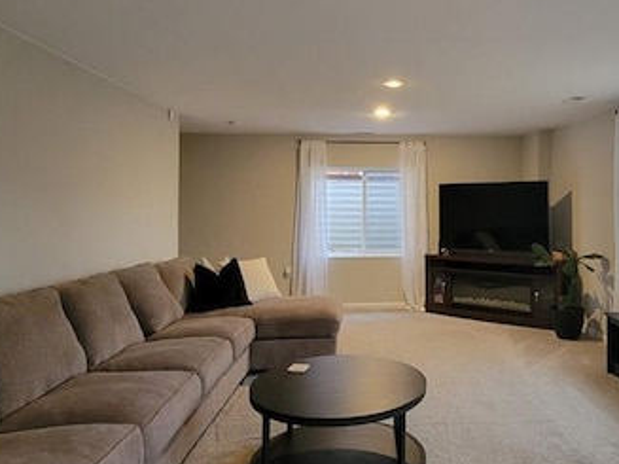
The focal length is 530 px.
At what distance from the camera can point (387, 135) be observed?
672 cm

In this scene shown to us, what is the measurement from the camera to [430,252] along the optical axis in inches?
271

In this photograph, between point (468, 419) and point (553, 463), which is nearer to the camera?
point (553, 463)

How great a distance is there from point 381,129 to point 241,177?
6.33ft

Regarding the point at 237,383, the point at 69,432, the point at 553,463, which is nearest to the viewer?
the point at 69,432

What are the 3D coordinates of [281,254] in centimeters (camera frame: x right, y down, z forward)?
(-31, 28, 703)

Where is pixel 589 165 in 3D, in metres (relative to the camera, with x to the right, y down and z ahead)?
(2.95, -0.69, 5.09)

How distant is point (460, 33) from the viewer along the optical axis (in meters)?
2.64

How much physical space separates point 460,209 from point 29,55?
15.5 feet

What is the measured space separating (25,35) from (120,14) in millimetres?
787

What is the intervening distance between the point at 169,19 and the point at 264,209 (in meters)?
4.34

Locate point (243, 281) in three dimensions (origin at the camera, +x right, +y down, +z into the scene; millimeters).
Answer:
(-522, 406, 4748)

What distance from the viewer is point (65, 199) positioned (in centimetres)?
371

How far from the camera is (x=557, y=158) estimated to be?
589cm

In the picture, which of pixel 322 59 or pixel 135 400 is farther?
pixel 322 59

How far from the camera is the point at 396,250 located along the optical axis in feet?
23.1

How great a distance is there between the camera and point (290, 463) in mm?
2782

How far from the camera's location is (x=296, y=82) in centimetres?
393

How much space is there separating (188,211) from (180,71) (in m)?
3.53

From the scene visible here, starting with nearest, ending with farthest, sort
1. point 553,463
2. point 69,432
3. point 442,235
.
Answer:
1. point 69,432
2. point 553,463
3. point 442,235

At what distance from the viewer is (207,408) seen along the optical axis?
3288mm

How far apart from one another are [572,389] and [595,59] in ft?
7.65

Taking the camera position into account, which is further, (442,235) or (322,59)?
(442,235)
